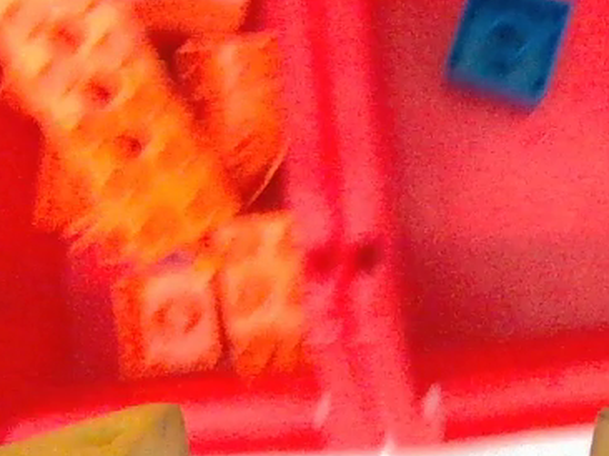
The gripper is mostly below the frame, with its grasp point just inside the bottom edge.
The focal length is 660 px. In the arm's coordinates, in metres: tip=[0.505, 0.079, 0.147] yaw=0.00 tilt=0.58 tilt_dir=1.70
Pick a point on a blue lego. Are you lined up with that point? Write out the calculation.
Blue lego: pixel (511, 29)
Going straight down, the gripper lands at: (411, 373)
Gap right in the image ≈ 0.030 m
Gap up in the image ≈ 0.100 m
Image right, in the arm's axes = (cos(yaw), sin(yaw)) = (cos(0.00), sin(0.00)) = (1.000, 0.000)
Image up, in the arm's axes = (-sin(yaw), cos(yaw)) = (0.000, 1.000)
Move = gap right × image right + gap up × image up = 0.030 × (1.000, 0.000) + 0.100 × (0.000, 1.000) = (0.030, 0.100) m
New position = tip + move = (0.505, 0.079) + (0.030, 0.100) = (0.535, 0.179) m
Length of the move = √(0.030² + 0.100²) = 0.104 m
Lined up (within 0.02 m)? 0.104 ≥ 0.02, so no
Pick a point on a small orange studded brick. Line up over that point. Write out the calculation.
Small orange studded brick: pixel (168, 328)
Going straight down, the gripper lands at: (411, 373)
Gap right in the image ≈ -0.081 m
Gap up in the image ≈ 0.005 m
Image right, in the arm's axes = (cos(yaw), sin(yaw)) = (cos(0.00), sin(0.00)) = (1.000, 0.000)
Image up, in the arm's axes = (-sin(yaw), cos(yaw)) = (0.000, 1.000)
Move = gap right × image right + gap up × image up = -0.081 × (1.000, 0.000) + 0.005 × (0.000, 1.000) = (-0.081, 0.005) m
New position = tip + move = (0.505, 0.079) + (-0.081, 0.005) = (0.424, 0.084) m
Length of the move = √((-0.081)² + 0.005²) = 0.081 m
Lined up already (within 0.02 m)? 0.081 ≥ 0.02, so no
